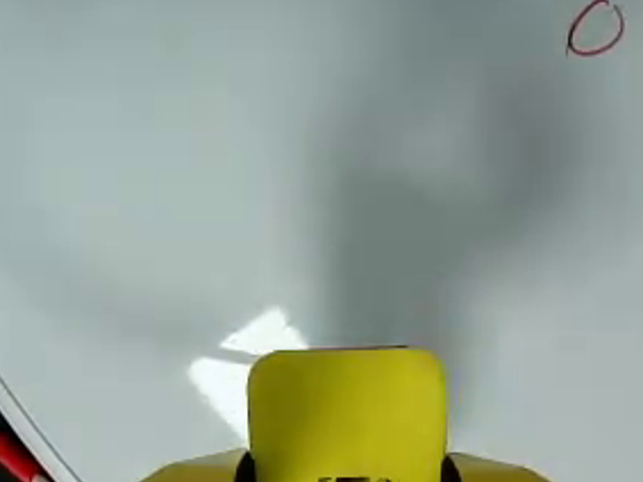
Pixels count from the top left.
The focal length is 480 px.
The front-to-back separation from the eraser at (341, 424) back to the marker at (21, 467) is 11.7cm.
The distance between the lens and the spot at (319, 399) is 10.2cm.
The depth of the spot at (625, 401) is 19.3cm.
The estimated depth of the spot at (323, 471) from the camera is 9.8cm.
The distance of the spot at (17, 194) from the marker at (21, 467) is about 15.7cm.
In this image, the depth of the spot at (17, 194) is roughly 20.2cm.
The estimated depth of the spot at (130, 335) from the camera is 20.5cm.
